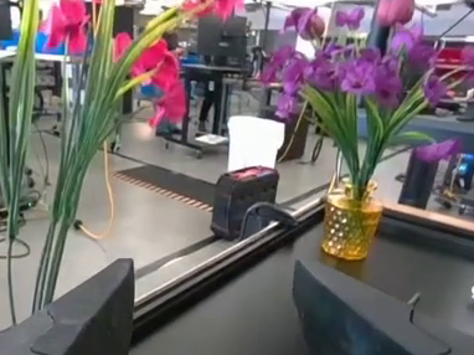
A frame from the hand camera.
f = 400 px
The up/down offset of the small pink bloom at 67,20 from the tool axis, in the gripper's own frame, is 7.8 centimetres up.
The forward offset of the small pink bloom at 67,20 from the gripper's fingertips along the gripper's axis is 17.7 centimetres.
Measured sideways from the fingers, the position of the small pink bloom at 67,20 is 8.1 centimetres left.
